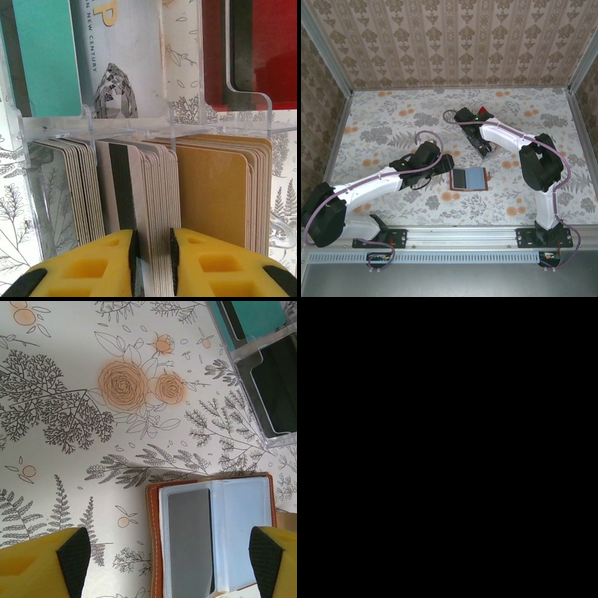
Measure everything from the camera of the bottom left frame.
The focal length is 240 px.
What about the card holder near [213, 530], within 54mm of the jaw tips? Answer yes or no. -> no
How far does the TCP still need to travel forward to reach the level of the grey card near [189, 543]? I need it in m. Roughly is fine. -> 0.06m forward.
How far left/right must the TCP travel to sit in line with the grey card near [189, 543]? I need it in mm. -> 16mm right.
